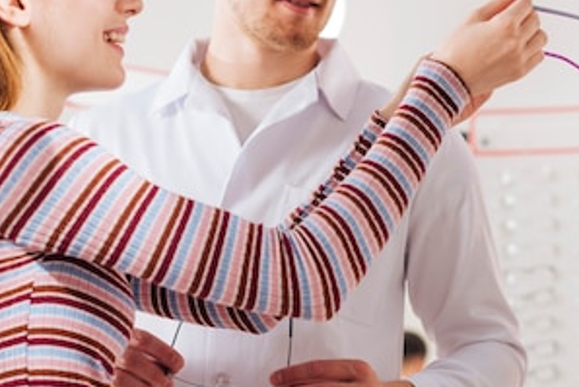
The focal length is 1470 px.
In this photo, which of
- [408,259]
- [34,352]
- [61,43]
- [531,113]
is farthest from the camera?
[531,113]

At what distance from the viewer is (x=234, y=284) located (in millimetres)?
1363

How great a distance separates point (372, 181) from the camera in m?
1.44

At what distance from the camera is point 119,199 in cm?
136

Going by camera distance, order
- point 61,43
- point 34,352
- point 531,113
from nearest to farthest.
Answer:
point 34,352, point 61,43, point 531,113

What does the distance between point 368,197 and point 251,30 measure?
0.72 m

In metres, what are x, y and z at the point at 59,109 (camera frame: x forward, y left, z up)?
(1.59, 0.25, 0.09)

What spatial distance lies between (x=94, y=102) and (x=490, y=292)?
215cm

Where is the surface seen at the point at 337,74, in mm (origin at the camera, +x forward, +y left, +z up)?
(2024, -66, 163)

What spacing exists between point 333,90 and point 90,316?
715 mm

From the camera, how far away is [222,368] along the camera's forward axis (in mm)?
1828

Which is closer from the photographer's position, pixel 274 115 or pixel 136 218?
pixel 136 218

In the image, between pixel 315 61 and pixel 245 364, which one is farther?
pixel 315 61

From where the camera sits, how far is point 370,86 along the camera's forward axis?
6.77 ft

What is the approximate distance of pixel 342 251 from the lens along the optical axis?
1.42m

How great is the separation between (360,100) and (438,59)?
52 cm

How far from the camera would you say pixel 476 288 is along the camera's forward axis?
1.93 metres

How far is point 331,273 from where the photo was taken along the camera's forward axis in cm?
141

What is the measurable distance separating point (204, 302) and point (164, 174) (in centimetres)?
53

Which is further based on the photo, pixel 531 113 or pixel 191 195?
pixel 531 113

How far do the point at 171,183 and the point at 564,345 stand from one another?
8.50 feet

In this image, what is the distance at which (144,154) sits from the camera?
202 cm

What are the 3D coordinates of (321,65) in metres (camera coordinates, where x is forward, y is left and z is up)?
(2.03, -0.04, 0.18)
